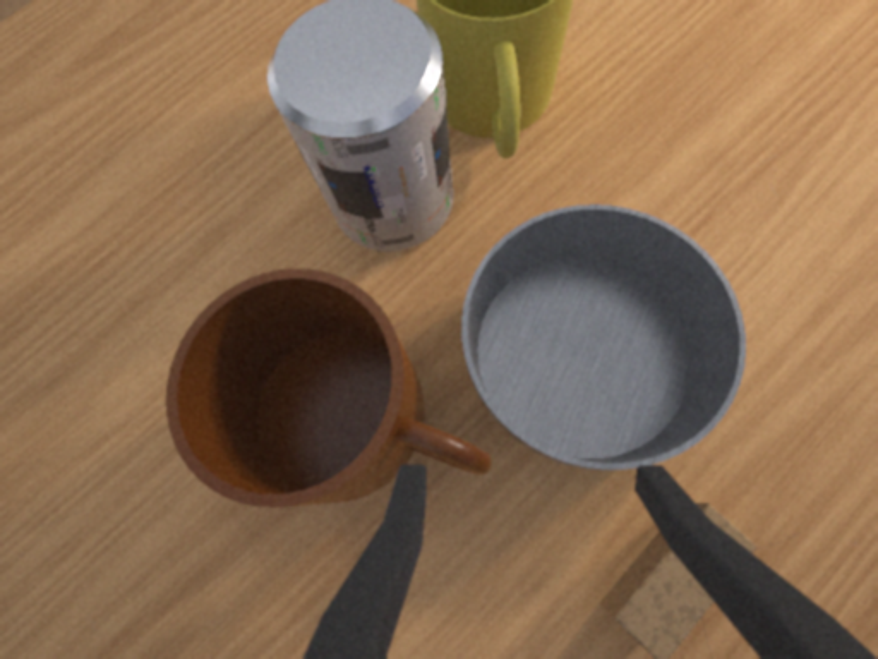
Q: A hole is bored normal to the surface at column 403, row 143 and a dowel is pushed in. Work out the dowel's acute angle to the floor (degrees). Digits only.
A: 0
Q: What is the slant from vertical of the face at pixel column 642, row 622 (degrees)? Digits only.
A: 90
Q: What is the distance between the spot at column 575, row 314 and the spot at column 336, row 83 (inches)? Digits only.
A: 6.4
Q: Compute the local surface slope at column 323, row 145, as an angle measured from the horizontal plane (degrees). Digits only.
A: 90
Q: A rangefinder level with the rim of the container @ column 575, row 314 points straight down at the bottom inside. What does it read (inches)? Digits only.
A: 1.7
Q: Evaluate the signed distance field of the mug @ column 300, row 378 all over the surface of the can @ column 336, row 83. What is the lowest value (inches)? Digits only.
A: 1.9
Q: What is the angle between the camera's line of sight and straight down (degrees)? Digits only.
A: 18
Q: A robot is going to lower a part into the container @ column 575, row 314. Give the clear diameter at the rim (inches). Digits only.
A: 4.7
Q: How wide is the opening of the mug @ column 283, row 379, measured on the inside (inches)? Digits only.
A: 3.4
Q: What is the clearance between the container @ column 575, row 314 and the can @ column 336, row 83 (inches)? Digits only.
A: 1.8
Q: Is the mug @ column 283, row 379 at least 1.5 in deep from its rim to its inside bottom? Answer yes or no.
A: yes
